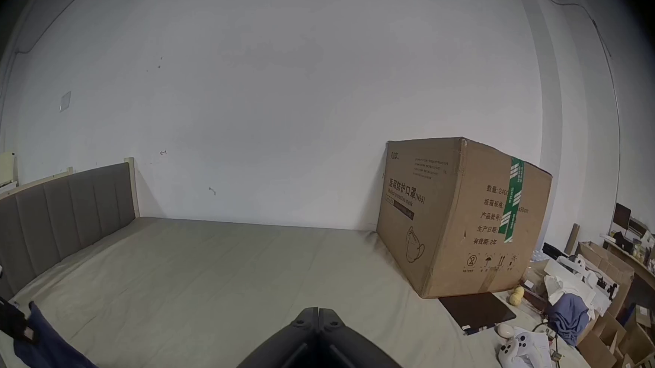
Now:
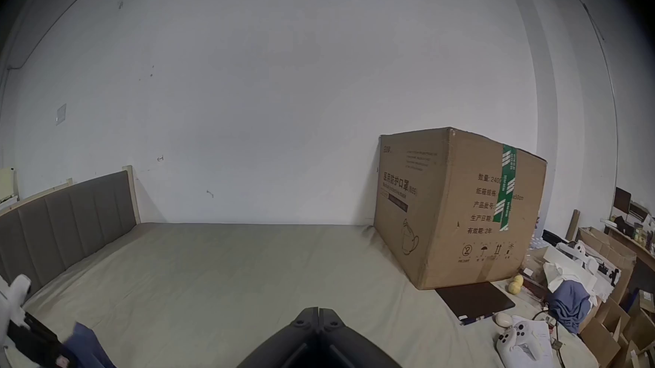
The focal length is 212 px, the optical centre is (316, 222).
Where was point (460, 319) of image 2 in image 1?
[463, 328]
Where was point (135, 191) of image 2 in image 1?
[135, 184]
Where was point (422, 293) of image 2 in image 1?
[426, 301]
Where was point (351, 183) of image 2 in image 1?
[356, 188]
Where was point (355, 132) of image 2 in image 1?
[363, 137]
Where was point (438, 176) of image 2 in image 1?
[448, 185]
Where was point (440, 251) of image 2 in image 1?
[445, 260]
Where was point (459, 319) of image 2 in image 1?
[462, 328]
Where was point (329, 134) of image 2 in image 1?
[337, 137]
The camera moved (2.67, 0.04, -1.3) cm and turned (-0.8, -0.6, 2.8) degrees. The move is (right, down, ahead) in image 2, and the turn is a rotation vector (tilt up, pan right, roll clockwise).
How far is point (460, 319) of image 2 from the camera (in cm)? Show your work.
Match in image 1: (463, 328)
Lens distortion: too large to triangulate
Estimated depth ≈ 45.7 cm
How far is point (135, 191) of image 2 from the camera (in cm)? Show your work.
Match in image 1: (135, 184)
Lens distortion: too large to triangulate
Estimated depth ≈ 105.0 cm
